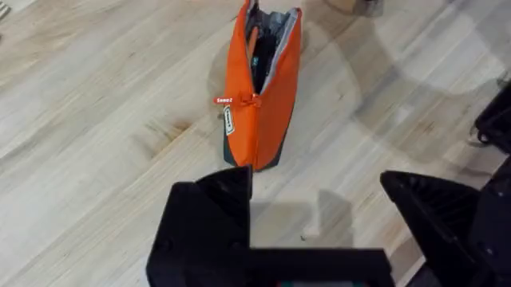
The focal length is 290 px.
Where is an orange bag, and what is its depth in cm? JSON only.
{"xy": [263, 59], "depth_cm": 41.4}
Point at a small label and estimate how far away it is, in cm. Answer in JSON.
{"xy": [227, 115], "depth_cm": 38.0}
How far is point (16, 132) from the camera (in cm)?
40.3
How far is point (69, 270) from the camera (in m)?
0.363
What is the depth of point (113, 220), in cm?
38.1
